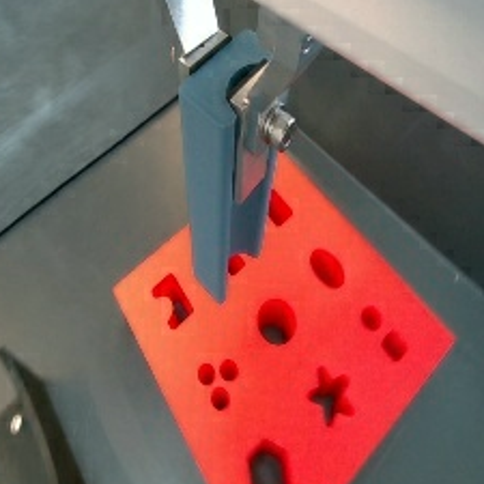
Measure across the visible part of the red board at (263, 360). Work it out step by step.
Real size ~ 22.8 cm
Endpoints: (181, 430), (384, 260)
Apparent size = sqrt((384 - 181)**2 + (430 - 260)**2) = 265 px
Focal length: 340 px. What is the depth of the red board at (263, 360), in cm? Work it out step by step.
Depth = focal length * real size / apparent size = 340 * 22.8 / 265 = 29.3 cm
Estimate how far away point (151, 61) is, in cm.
50.9
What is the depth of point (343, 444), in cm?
26.7
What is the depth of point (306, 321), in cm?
31.2
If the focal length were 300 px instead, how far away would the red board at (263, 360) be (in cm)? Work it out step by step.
Depth = focal length * real size / apparent size = 300 * 22.8 / 265 = 25.8 cm
